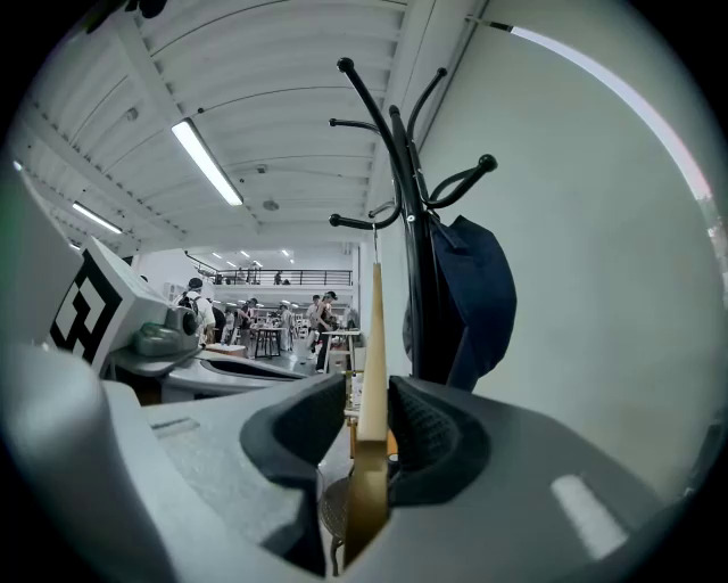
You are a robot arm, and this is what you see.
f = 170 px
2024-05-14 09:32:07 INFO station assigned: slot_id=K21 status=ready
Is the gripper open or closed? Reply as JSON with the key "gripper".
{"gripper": "closed"}
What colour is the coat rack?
Black
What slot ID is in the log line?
The slot ID is K21.
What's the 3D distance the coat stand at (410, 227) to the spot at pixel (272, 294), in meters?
4.07
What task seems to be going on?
Handling a hanger at a coat rack
